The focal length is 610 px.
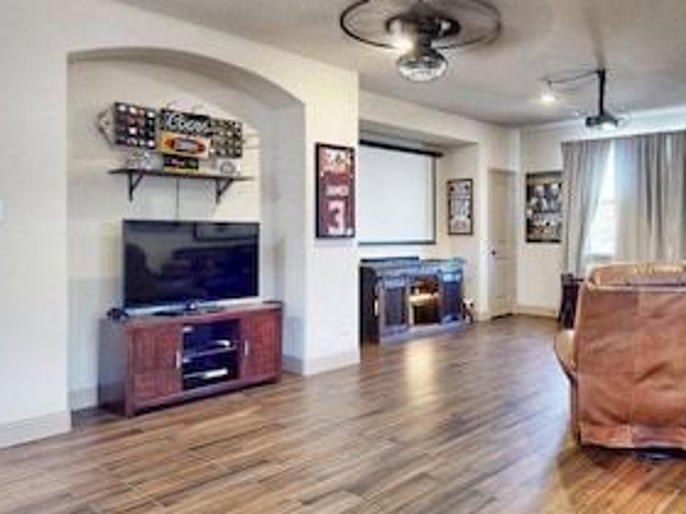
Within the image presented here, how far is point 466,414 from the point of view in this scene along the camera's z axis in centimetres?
390

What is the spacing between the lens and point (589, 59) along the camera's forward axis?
15.6ft

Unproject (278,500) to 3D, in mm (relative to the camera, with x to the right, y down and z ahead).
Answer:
(-256, 1066, 2827)

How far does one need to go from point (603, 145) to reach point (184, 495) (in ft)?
21.0

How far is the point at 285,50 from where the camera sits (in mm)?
4853

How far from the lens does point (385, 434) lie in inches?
142

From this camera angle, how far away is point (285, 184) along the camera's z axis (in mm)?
5313

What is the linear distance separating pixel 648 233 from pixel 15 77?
6.34 m

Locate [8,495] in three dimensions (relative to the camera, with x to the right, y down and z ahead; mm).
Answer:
(-1461, 1064, 3089)

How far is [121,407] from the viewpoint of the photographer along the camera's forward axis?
425 centimetres

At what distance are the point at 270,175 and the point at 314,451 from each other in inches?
106

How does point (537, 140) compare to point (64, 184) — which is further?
point (537, 140)

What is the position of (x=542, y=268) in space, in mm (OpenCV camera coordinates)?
(2817, 146, 8176)

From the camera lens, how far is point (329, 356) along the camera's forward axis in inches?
210

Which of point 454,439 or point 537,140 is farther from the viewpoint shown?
point 537,140

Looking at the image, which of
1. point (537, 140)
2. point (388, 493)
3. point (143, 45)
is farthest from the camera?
point (537, 140)

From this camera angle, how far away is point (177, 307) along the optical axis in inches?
183

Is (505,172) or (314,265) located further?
(505,172)

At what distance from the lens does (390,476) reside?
301 cm

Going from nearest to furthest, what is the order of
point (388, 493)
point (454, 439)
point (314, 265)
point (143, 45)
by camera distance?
point (388, 493) < point (454, 439) < point (143, 45) < point (314, 265)

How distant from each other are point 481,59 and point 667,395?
3.15m

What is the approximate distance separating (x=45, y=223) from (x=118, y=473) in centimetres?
151

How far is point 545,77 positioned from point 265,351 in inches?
136
